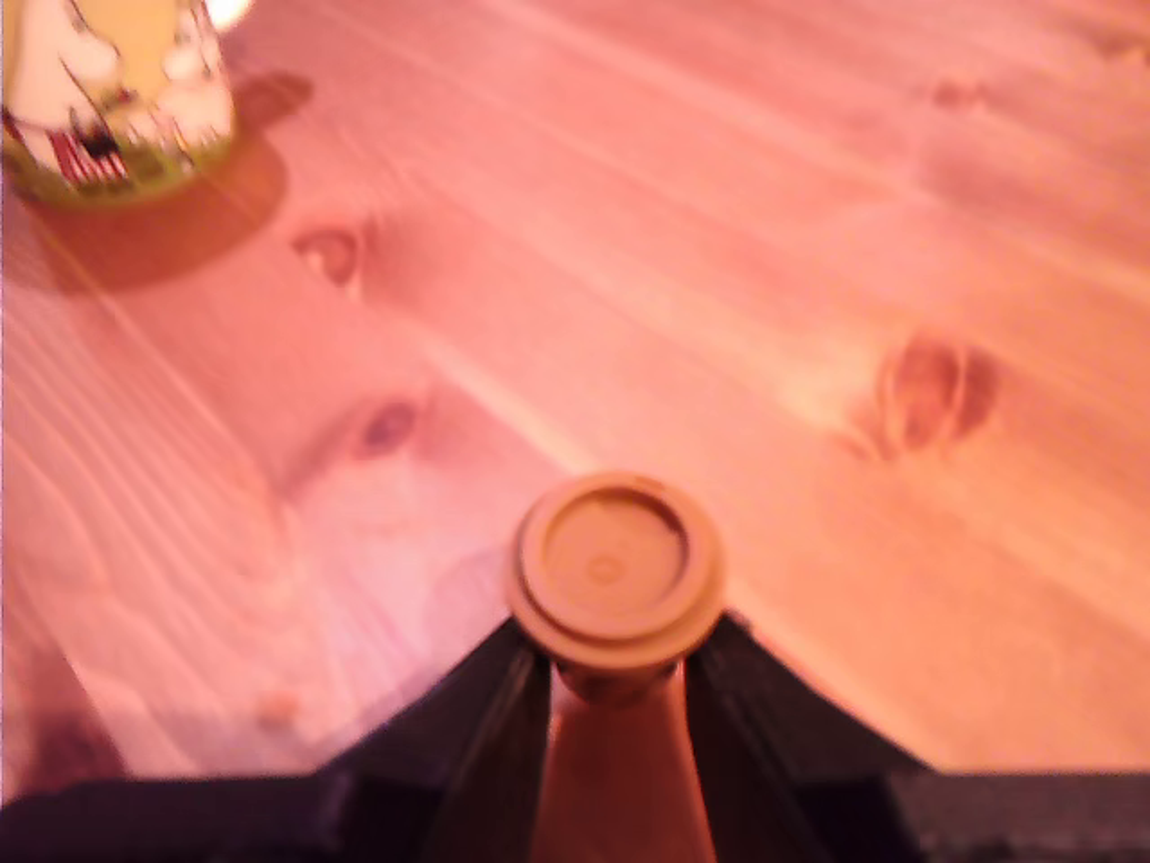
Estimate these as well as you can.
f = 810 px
The real-world width of the brown coffee capsule at (617, 574) is close to one inch.
